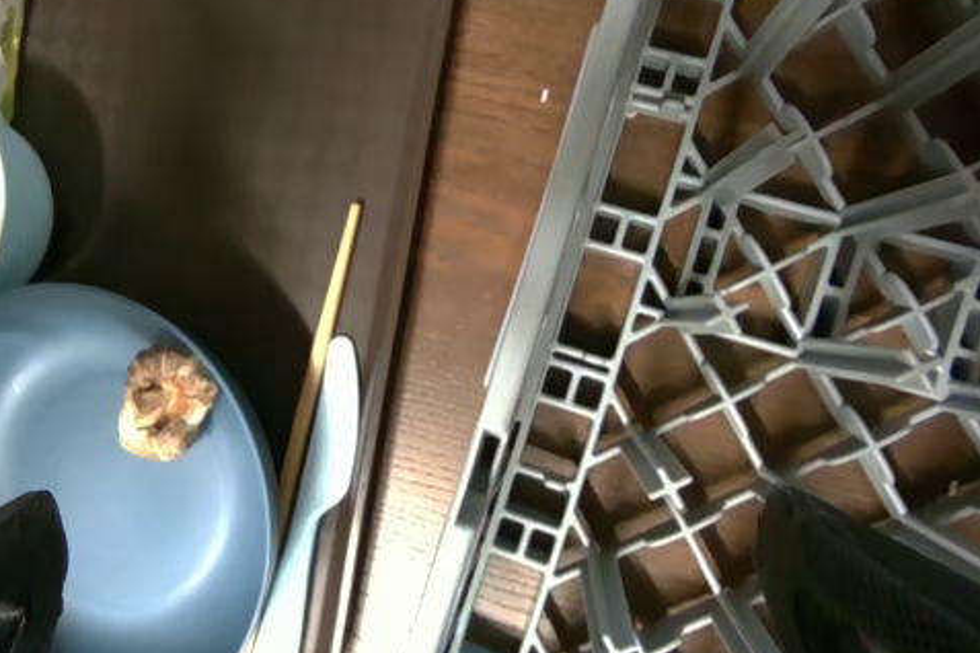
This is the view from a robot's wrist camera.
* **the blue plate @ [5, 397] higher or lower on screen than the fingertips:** higher
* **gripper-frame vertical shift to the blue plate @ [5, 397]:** 108 mm down
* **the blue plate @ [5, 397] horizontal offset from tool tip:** 205 mm to the left
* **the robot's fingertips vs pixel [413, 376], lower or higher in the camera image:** lower
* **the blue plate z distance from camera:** 328 mm
